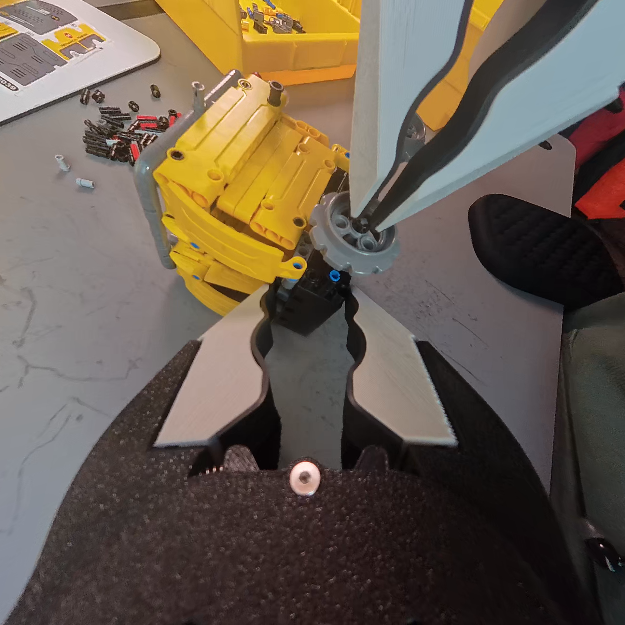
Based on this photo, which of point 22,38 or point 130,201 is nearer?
point 130,201

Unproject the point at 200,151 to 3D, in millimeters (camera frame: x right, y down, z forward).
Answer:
(-48, -69, 113)

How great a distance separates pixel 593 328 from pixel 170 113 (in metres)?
0.435

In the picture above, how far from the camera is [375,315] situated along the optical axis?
0.108 metres

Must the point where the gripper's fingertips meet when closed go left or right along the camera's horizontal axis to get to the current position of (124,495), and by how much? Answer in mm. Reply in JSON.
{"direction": "left", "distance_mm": 38}

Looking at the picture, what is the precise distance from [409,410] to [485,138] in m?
0.073

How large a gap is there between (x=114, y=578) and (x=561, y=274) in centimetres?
36.7

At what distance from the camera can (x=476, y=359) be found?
0.218 meters

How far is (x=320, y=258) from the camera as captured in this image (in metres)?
0.126

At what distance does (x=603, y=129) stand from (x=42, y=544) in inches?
53.90

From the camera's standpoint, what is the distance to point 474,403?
0.072 metres

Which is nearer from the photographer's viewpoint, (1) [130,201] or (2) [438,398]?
(2) [438,398]

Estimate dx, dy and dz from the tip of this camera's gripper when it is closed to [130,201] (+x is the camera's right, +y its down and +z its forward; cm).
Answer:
(-13.9, -7.1, 4.8)

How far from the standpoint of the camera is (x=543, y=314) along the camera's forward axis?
26.2cm

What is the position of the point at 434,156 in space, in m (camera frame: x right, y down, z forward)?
(0.036, -0.045, 0.076)

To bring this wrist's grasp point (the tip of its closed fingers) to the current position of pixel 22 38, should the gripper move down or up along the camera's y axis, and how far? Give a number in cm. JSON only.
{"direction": "up", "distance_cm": 22.4}

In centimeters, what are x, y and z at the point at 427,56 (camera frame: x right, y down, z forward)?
(2.5, -5.6, 5.8)

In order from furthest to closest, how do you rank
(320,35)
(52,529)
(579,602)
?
(320,35)
(52,529)
(579,602)

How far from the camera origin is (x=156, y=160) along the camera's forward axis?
10.7cm

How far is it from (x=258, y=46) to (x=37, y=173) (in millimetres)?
225

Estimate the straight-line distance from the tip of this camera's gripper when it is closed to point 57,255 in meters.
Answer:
0.168

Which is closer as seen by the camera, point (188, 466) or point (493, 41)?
point (188, 466)

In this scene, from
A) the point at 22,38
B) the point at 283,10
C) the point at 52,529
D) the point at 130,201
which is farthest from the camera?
the point at 283,10

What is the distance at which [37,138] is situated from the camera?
203 millimetres

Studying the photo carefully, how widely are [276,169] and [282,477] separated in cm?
13.3

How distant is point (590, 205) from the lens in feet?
5.954

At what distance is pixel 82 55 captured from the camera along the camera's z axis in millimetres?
249
